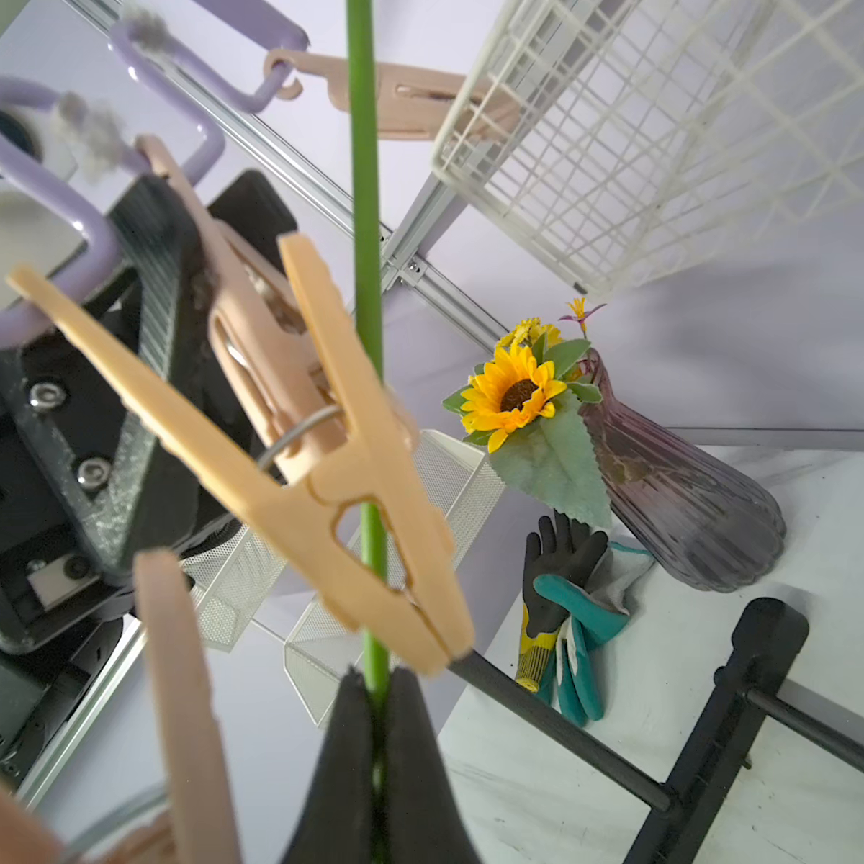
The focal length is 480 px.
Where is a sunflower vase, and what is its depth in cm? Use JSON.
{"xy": [572, 445], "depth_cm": 30.4}
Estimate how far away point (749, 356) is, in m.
0.426
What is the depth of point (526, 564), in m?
0.644
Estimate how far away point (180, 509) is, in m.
0.112
